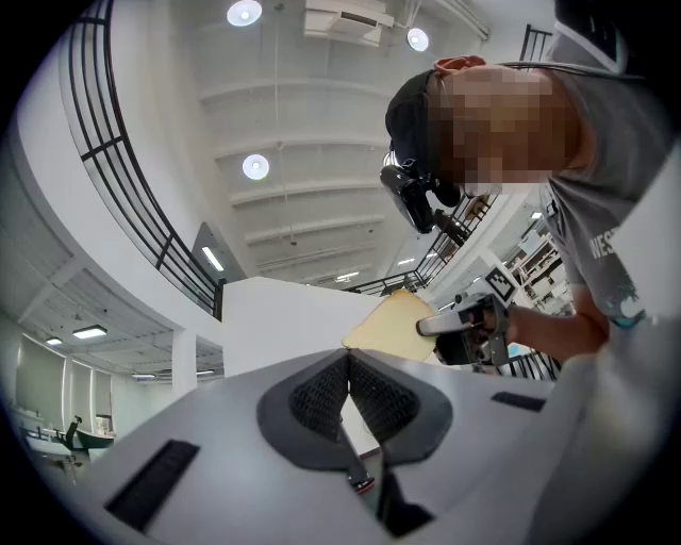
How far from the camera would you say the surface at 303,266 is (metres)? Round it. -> 7.41 metres
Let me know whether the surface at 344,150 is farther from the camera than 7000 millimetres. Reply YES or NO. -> NO
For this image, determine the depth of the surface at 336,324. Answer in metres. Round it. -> 2.88 metres
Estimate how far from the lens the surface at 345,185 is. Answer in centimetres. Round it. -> 506 centimetres
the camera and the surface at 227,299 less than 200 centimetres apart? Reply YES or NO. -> NO
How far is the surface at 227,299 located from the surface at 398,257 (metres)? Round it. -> 7.93 metres
